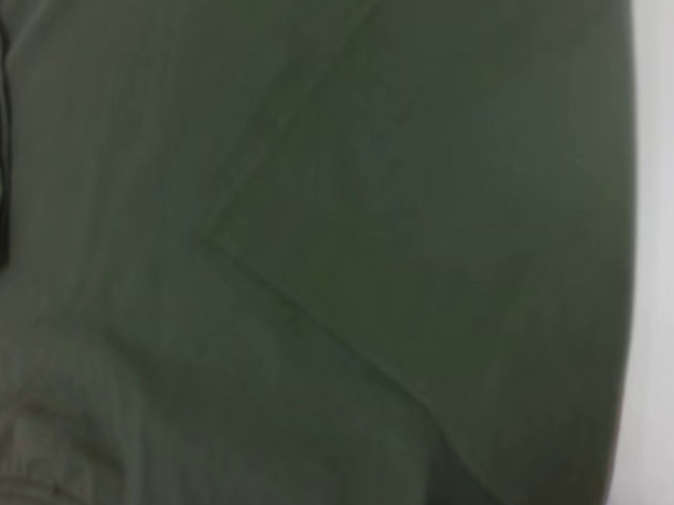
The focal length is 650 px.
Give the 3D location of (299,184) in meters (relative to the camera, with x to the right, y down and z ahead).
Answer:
(-0.015, -0.027, 0.260)

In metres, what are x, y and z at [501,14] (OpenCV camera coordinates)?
(0.059, -0.085, 0.234)

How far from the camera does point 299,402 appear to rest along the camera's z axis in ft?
0.794

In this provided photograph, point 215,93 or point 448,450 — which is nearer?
point 448,450

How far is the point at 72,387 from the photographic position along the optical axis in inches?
11.73

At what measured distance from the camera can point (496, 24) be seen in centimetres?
23.4

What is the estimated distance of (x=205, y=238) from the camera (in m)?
0.281

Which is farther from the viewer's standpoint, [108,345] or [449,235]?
[108,345]

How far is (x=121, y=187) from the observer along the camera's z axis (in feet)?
1.031

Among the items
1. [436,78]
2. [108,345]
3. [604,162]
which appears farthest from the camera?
[108,345]

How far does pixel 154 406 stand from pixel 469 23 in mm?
196

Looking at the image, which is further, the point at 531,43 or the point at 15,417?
the point at 15,417

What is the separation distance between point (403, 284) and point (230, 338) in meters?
0.078

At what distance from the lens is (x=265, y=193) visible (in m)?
0.268

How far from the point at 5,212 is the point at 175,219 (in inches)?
4.89

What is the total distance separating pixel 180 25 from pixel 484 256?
195mm

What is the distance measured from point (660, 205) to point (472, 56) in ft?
0.275

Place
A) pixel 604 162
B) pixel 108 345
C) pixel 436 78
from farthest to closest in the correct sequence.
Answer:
1. pixel 108 345
2. pixel 436 78
3. pixel 604 162

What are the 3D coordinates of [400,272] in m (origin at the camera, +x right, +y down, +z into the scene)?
(0.023, 0.007, 0.232)

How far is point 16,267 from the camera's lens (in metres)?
0.341

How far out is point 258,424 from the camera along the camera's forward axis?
0.248 m

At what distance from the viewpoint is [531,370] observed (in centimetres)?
20.6

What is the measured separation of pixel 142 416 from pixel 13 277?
120 millimetres
